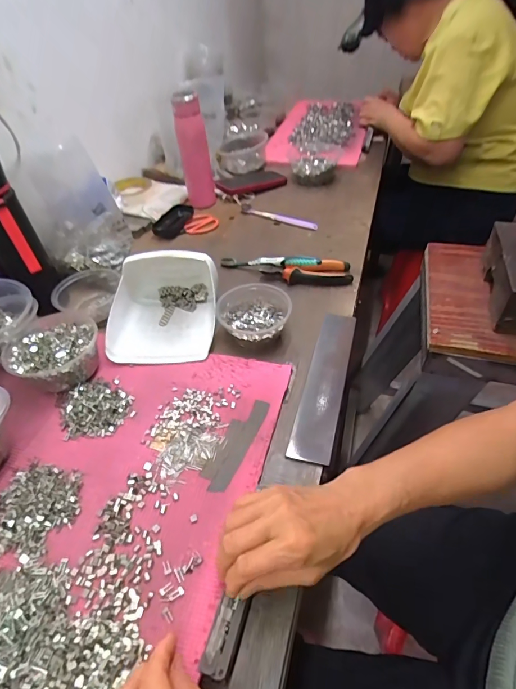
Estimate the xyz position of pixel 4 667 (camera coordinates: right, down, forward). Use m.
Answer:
(-0.200, 0.254, 0.305)

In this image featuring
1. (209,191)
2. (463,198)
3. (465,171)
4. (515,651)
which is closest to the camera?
(515,651)

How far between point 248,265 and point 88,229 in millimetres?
290

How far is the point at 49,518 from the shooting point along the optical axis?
1.281 ft

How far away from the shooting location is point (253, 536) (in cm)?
30.4

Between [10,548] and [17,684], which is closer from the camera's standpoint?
[17,684]

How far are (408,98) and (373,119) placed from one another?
0.104 metres

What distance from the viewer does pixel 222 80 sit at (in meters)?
0.961

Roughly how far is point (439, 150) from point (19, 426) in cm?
107.7

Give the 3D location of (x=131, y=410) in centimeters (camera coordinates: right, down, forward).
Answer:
(-15.8, 8.2, 48.4)

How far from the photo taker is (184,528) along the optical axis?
381 mm

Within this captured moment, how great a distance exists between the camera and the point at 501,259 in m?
0.623

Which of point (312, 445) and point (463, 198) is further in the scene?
point (463, 198)

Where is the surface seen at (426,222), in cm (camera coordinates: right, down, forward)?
(62.7, -45.3, 144.3)

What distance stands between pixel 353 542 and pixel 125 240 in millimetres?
617

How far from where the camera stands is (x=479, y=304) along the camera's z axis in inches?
25.33

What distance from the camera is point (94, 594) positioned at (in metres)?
0.344

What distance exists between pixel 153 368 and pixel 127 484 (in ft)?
0.542

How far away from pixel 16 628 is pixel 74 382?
25.8cm

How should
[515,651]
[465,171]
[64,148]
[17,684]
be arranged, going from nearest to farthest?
1. [17,684]
2. [515,651]
3. [64,148]
4. [465,171]

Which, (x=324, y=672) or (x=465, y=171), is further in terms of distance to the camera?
(x=465, y=171)

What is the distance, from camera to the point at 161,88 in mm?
1168

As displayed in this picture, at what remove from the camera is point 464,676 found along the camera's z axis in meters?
0.404
